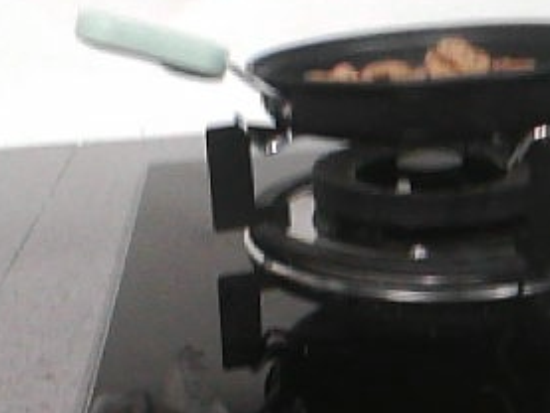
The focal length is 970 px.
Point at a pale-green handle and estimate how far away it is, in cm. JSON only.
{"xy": [114, 32], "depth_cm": 38.5}
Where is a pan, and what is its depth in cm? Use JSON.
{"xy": [537, 100], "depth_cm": 35.1}
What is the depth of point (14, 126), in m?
0.737
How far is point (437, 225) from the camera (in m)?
0.409
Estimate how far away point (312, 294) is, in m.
0.409
